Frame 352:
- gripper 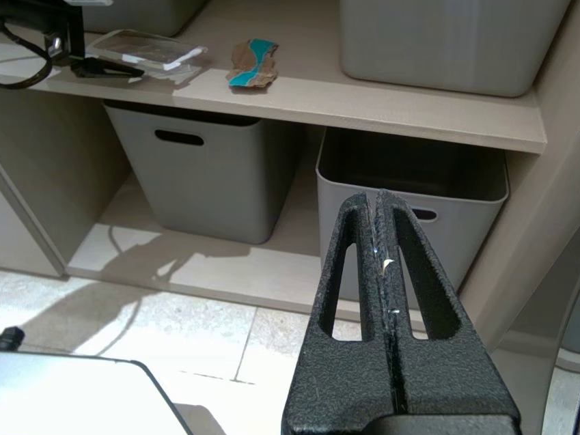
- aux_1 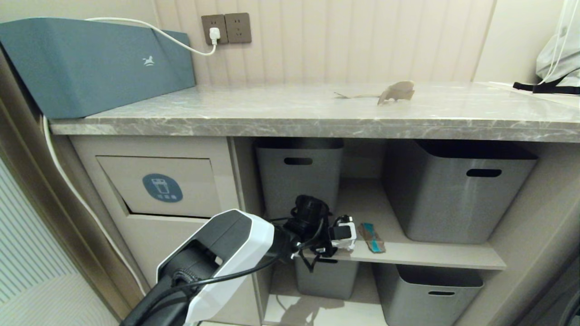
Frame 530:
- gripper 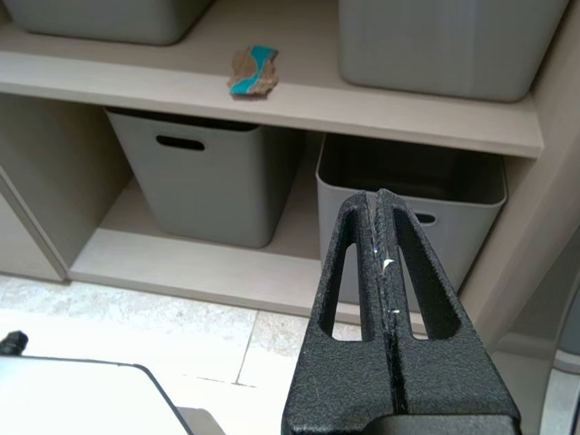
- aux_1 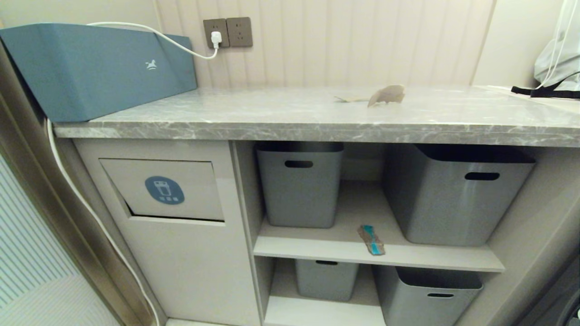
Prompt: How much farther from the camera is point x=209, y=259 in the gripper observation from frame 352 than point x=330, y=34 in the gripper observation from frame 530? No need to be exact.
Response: 24 cm

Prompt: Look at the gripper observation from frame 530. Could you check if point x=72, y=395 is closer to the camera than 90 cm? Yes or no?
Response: yes

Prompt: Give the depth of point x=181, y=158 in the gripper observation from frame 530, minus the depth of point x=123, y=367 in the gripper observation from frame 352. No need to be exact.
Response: 22 cm

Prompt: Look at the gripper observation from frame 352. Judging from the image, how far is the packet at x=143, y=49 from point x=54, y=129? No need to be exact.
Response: about 30 cm

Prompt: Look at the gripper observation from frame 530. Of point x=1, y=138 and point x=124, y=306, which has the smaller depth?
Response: point x=1, y=138

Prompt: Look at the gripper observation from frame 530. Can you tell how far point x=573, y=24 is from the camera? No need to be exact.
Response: about 42 cm

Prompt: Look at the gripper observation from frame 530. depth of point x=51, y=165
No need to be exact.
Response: about 79 cm

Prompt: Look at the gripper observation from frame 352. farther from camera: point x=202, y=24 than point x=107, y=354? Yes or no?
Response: no

